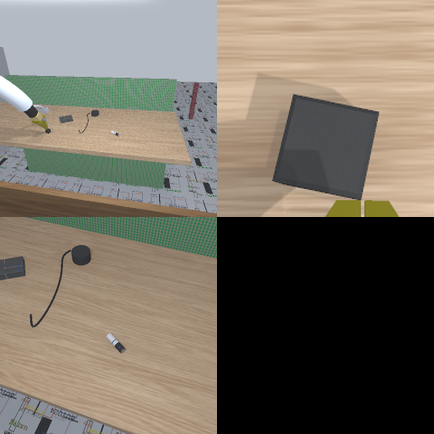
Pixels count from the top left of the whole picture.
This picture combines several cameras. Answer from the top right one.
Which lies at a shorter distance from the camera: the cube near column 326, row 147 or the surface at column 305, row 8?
cube near column 326, row 147
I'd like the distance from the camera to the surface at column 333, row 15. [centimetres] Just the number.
14.4
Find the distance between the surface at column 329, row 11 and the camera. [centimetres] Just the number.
14.5
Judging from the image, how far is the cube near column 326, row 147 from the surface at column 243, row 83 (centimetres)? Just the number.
3.8
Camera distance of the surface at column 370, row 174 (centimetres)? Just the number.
13.5
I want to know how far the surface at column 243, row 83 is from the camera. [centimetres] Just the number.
14.2
